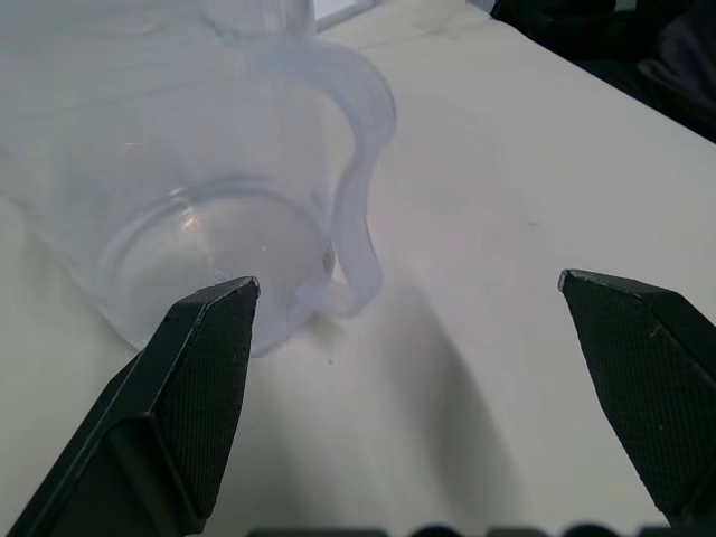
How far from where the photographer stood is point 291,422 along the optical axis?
0.134 m

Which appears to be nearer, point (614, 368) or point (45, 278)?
point (614, 368)

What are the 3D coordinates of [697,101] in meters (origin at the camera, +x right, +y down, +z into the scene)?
(0.417, -0.201, 0.527)

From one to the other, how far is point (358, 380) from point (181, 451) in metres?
0.085

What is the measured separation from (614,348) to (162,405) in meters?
0.077

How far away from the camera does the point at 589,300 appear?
9.0 cm

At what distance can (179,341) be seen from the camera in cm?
6.7

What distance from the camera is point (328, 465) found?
0.413 ft

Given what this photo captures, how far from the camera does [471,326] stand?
0.510 ft

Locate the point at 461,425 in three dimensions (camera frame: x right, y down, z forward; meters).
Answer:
(0.033, 0.048, 0.133)

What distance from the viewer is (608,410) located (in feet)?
0.273

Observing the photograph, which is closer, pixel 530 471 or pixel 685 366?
pixel 685 366

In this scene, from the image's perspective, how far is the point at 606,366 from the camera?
0.083 metres

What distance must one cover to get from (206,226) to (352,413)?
0.094 meters

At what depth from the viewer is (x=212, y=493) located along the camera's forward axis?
0.071 m

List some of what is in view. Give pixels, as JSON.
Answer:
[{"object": "small clear cup", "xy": [213, 239]}]

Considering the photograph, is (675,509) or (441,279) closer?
(675,509)
